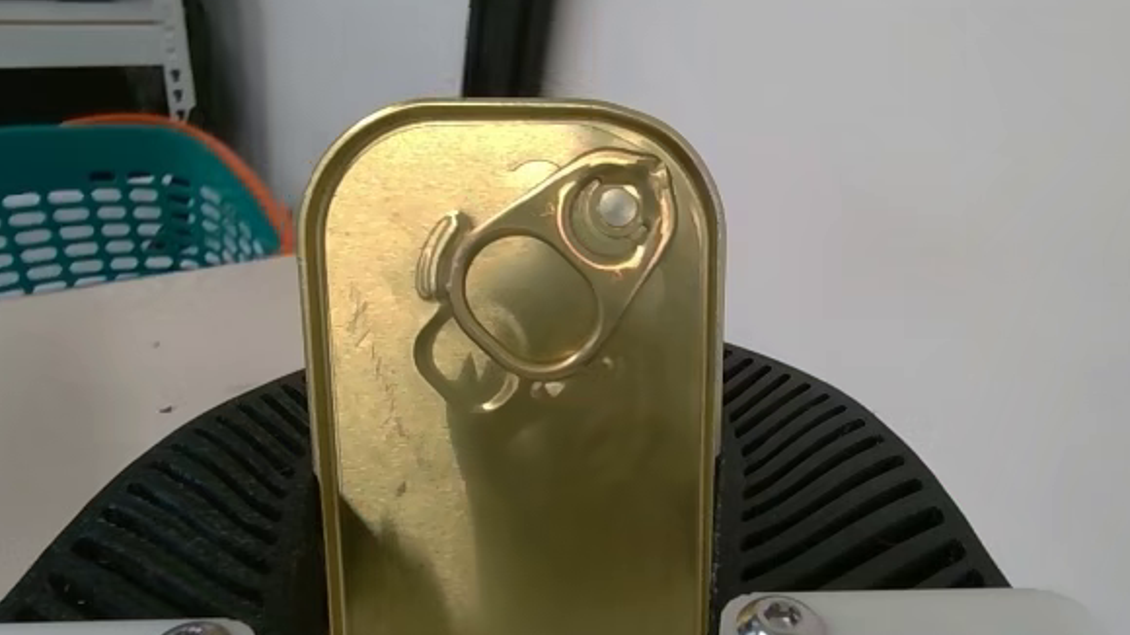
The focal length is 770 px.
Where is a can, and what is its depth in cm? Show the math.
Location: (511, 258)
Edge pixels: (314, 448), (715, 448)
Size in pixels = 715 - 314 = 401 px
True size ~ 4.8 cm
Depth = focal length * true size / size in pixels = 770 * 4.8 / 401 = 9.2 cm
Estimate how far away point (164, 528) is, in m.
0.08
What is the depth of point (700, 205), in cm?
8.8
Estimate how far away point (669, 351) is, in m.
0.09
